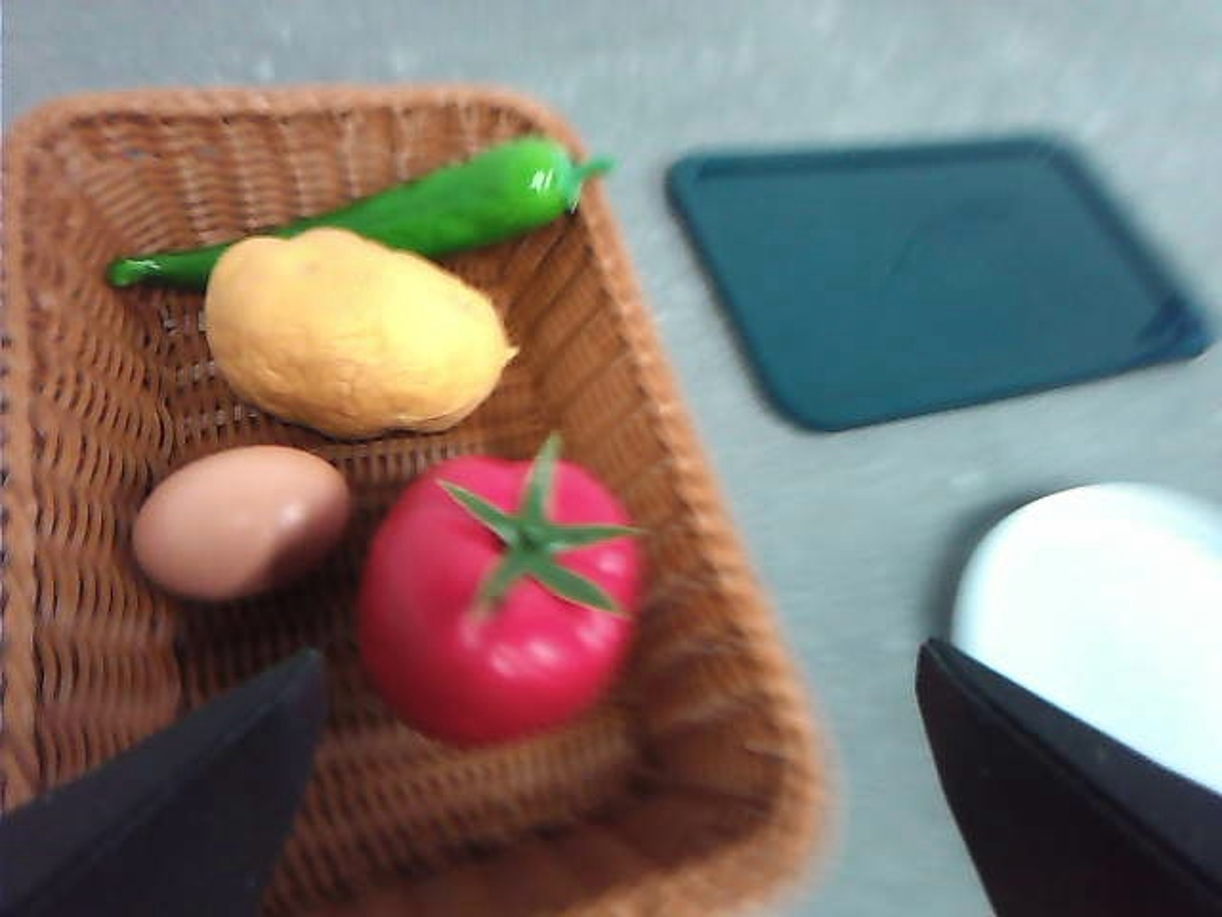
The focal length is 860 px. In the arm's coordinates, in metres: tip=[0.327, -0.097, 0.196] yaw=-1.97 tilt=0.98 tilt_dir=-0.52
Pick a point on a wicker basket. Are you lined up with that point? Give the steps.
Wicker basket: pixel (724, 633)
Spot straight below the gripper: (541, 863)
Offset right in the image: about 0.048 m
Offset up in the image: about 0.058 m
Image right, in the arm's axes = (cos(yaw), sin(yaw)) = (cos(-1.97), sin(-1.97)) = (-0.389, -0.921)
Image up, in the arm's axes = (-sin(yaw), cos(yaw)) = (0.921, -0.389)
Move = offset right * image right + offset up * image up = 0.048 * (-0.389, -0.921) + 0.058 * (0.921, -0.389) = (0.035, -0.067) m
Target = tip + move = (0.327, -0.097) + (0.035, -0.067) = (0.362, -0.164) m
Distance to move = sqrt(0.035^2 + (-0.067)^2) = 0.076 m
Lined up (within 0.02 m)? 0.076 >= 0.02, so no
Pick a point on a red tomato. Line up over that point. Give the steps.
Red tomato: pixel (501, 616)
Spot straight below the gripper: (541, 863)
Offset right in the image: about -0.018 m
Offset up in the image: about 0.048 m
Image right, in the arm's axes = (cos(yaw), sin(yaw)) = (cos(-1.97), sin(-1.97)) = (-0.389, -0.921)
Image up, in the arm's axes = (-sin(yaw), cos(yaw)) = (0.921, -0.389)
Move = offset right * image right + offset up * image up = -0.018 * (-0.389, -0.921) + 0.048 * (0.921, -0.389) = (0.051, -0.002) m
Target = tip + move = (0.327, -0.097) + (0.051, -0.002) = (0.378, -0.099) m
Distance to move = sqrt(0.051^2 + (-0.002)^2) = 0.051 m
Lined up before moving (within 0.02 m)? 0.051 >= 0.02, so no
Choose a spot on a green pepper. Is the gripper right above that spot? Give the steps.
Green pepper: pixel (411, 214)
Spot straight below the gripper: (541, 863)
Offset right in the image: about -0.062 m
Offset up in the image: about 0.209 m
Image right, in the arm's axes = (cos(yaw), sin(yaw)) = (cos(-1.97), sin(-1.97)) = (-0.389, -0.921)
Image up, in the arm's axes = (-sin(yaw), cos(yaw)) = (0.921, -0.389)
Move = offset right * image right + offset up * image up = -0.062 * (-0.389, -0.921) + 0.209 * (0.921, -0.389) = (0.217, -0.024) m
Target = tip + move = (0.327, -0.097) + (0.217, -0.024) = (0.544, -0.121) m
Distance to move = sqrt(0.217^2 + (-0.024)^2) = 0.218 m
Lined up (within 0.02 m)? 0.218 >= 0.02, so no
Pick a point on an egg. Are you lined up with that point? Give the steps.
Egg: pixel (241, 522)
Spot straight below the gripper: (541, 863)
Offset right in the image: about -0.094 m
Offset up in the image: about 0.083 m
Image right, in the arm's axes = (cos(yaw), sin(yaw)) = (cos(-1.97), sin(-1.97)) = (-0.389, -0.921)
Image up, in the arm's axes = (-sin(yaw), cos(yaw)) = (0.921, -0.389)
Move = offset right * image right + offset up * image up = -0.094 * (-0.389, -0.921) + 0.083 * (0.921, -0.389) = (0.113, 0.054) m
Target = tip + move = (0.327, -0.097) + (0.113, 0.054) = (0.440, -0.043) m
Distance to move = sqrt(0.113^2 + 0.054^2) = 0.125 m
Lined up (within 0.02 m)? 0.125 >= 0.02, so no
